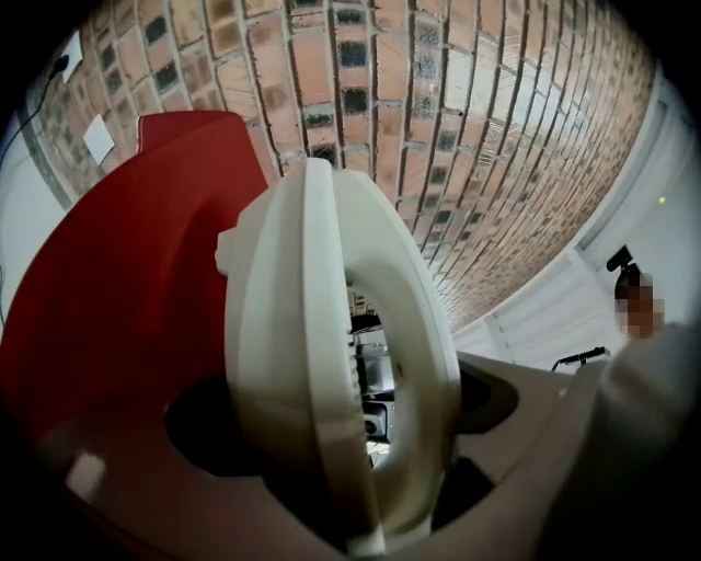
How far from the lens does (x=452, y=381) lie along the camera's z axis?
0.058 m

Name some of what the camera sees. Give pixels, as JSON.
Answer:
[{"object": "telephone", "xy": [329, 350]}]
